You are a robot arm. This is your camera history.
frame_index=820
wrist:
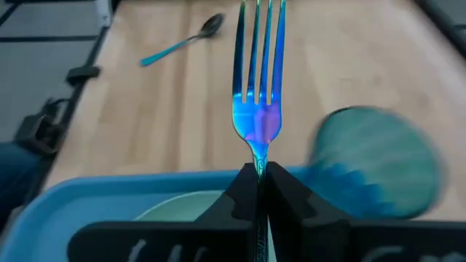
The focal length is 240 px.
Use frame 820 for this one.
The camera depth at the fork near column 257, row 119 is 11.2 cm.
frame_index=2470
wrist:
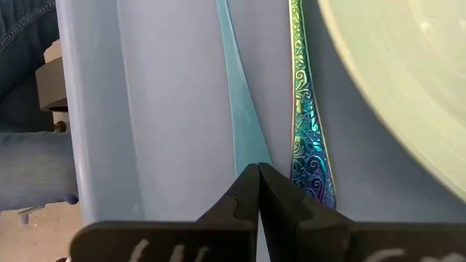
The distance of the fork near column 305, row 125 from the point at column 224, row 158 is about 4.0 cm.
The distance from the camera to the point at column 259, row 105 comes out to 10.6 cm.
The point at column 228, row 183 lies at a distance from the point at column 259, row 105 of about 3.9 cm.
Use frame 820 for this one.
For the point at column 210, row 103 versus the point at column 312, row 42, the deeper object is the point at column 312, row 42.
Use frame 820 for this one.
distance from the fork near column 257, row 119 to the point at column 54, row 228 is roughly 32.4 cm
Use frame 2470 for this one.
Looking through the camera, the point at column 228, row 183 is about 11.1 cm away.
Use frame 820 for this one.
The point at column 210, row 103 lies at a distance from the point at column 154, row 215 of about 20.4 cm.
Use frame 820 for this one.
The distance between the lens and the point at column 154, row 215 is 26.7 cm.
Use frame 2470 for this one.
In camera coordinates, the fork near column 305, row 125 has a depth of 9.7 cm.
